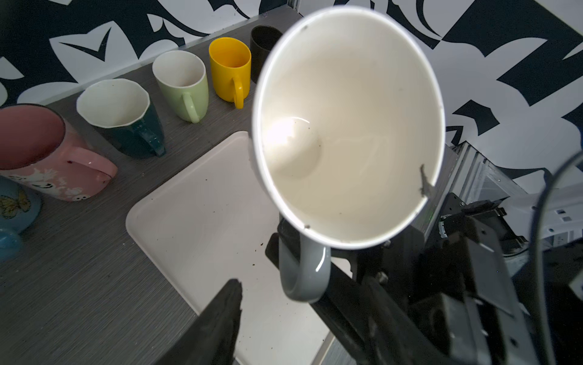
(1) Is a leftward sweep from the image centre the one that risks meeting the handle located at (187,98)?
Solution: yes
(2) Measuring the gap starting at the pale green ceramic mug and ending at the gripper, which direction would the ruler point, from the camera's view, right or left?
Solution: right
